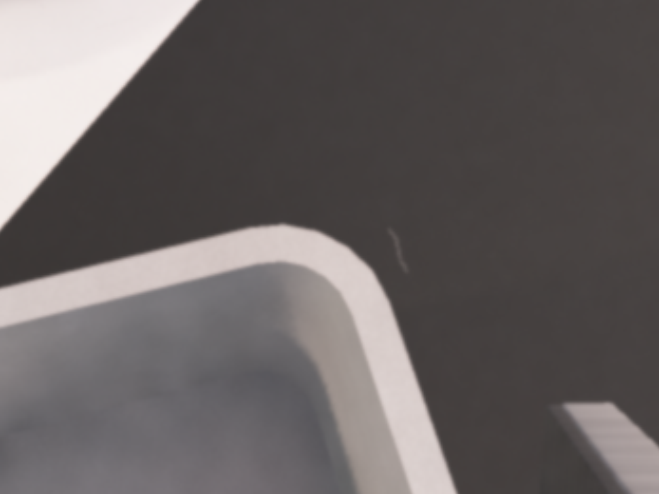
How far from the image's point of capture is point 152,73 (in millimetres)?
319

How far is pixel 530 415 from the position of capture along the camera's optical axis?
0.290 m

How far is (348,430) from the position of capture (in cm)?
24.4

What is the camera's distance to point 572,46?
1.106 ft

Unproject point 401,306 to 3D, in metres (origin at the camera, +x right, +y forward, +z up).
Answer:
(0.019, 0.298, -0.016)

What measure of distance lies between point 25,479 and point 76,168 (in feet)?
0.294

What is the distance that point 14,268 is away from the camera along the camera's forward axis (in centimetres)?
29.0

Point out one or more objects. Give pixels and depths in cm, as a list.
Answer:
- bin [137, 477]: 26.9 cm

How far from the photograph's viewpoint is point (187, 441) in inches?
10.79

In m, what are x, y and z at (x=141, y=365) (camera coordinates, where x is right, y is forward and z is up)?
(-0.044, 0.251, -0.028)

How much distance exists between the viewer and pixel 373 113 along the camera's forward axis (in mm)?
321

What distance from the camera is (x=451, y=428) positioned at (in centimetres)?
28.6
